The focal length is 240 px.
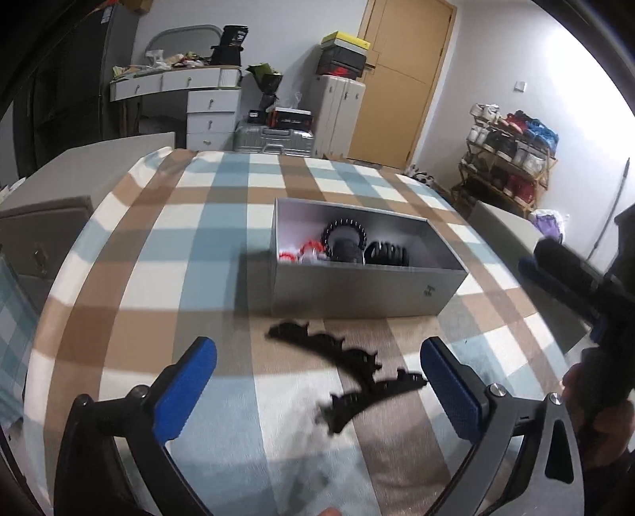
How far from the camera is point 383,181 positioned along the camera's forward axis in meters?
0.54

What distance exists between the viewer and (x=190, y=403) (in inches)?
2.97

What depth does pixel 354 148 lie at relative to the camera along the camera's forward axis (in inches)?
83.57

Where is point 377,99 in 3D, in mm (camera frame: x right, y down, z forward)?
(543, -1581, 1792)

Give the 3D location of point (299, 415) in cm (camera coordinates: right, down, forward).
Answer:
(-1.3, 10.0, 14.9)

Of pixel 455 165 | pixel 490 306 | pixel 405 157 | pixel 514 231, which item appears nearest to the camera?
pixel 490 306

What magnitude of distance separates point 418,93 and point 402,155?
724 millimetres

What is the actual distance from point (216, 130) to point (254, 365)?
66.00 inches

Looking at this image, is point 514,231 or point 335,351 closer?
point 335,351

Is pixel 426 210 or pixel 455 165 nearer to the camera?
pixel 426 210

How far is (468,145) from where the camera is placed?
1384 mm

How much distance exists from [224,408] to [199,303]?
0.10 meters

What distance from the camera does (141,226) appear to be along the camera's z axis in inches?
10.07

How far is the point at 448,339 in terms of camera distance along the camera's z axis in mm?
225

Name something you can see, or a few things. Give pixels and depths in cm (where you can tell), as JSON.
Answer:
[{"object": "black coil", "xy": [387, 254], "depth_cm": 23.7}, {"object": "checked tablecloth", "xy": [167, 254], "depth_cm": 23.1}, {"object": "black bead bracelet", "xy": [343, 234]}]

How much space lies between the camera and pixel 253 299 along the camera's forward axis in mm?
216

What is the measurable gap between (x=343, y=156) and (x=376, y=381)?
175.9 cm

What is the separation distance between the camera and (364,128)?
2.00m
